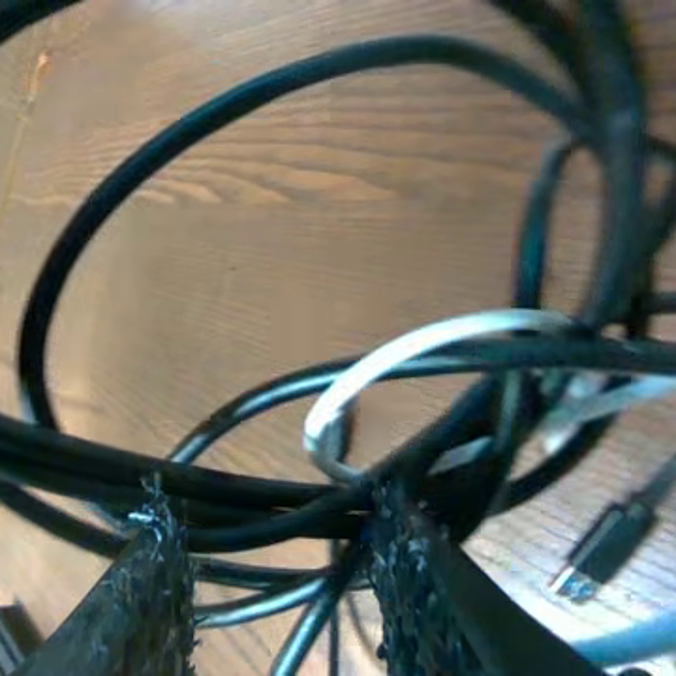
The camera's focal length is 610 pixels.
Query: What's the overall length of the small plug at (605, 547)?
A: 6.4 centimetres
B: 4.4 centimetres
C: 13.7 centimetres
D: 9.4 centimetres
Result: B
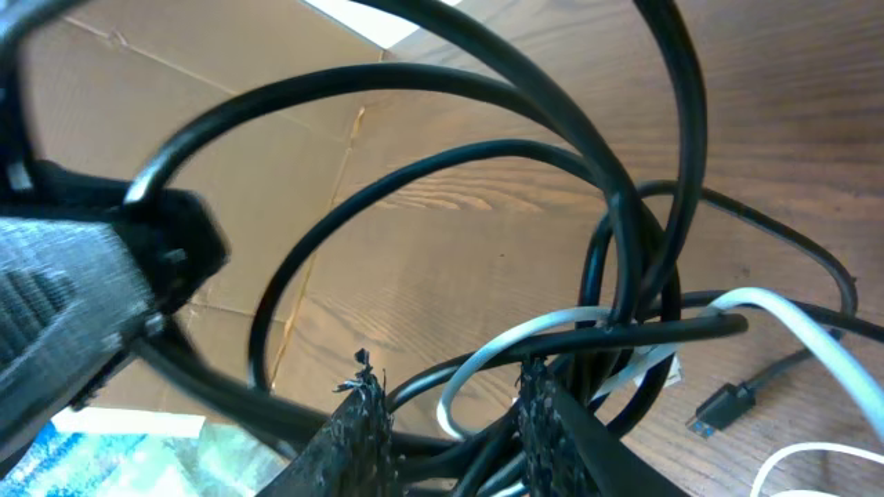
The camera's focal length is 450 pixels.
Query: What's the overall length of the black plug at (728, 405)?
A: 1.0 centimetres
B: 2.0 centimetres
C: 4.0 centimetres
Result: C
